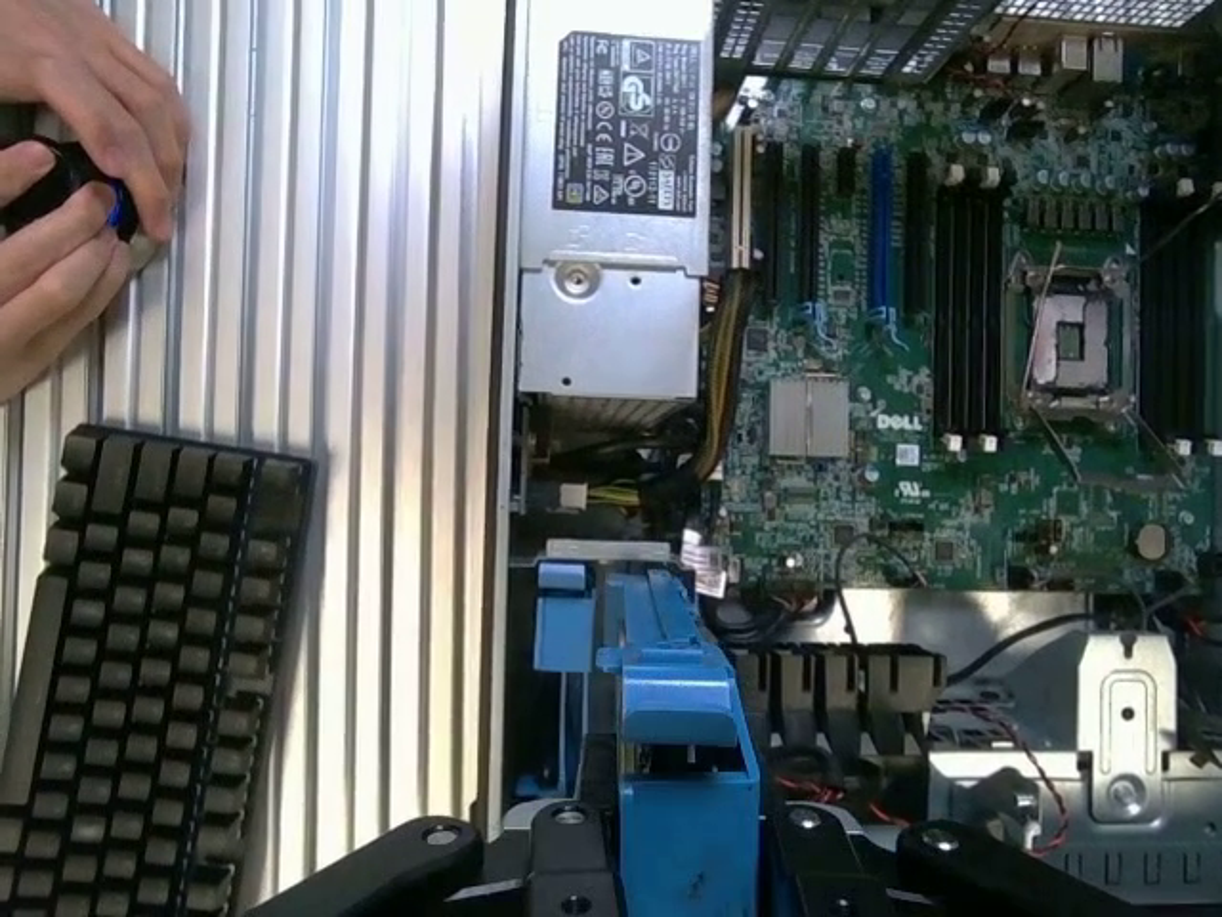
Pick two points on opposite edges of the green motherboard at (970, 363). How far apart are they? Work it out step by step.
Actual span ~ 27.8 cm
Edges: (964, 588), (979, 87)
Span in the image = sqrt((979 - 964)**2 + (588 - 87)**2) = 501 px
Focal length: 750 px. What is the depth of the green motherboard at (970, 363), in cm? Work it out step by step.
Distance from the camera = focal length * actual span / span in the image = 750 * 27.8 / 501 = 41.6 cm
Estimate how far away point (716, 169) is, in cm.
40.0
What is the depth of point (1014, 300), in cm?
41.9
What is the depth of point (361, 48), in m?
0.419
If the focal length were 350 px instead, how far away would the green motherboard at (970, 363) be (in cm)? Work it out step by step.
Distance from the camera = focal length * actual span / span in the image = 350 * 27.8 / 501 = 19.4 cm
